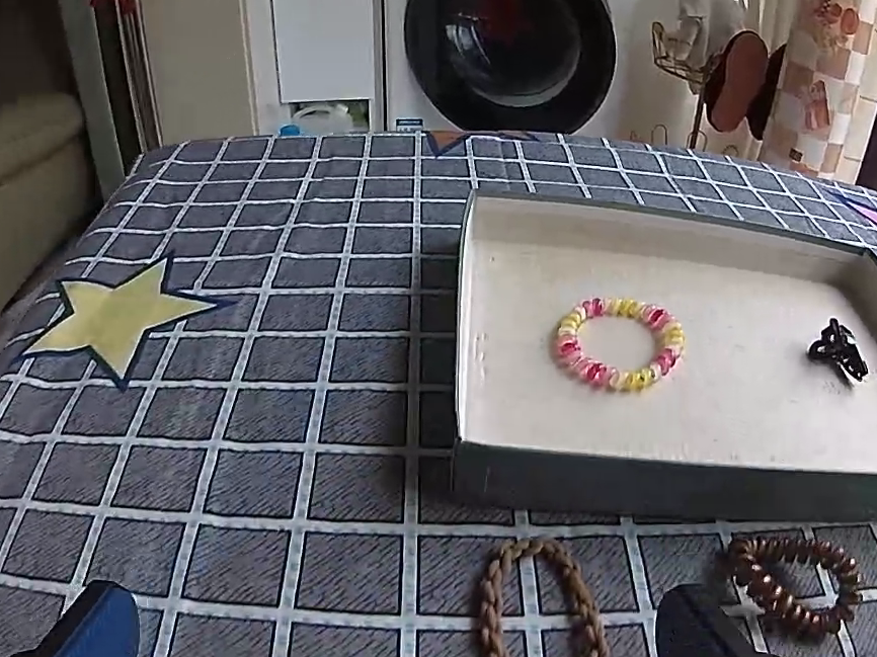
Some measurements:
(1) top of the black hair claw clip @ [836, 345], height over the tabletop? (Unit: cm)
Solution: Its top is 2.4 centimeters up.
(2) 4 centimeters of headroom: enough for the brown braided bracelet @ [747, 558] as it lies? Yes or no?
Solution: Yes
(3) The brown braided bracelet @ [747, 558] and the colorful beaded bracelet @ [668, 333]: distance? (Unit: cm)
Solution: It comes to 13.5 centimeters.
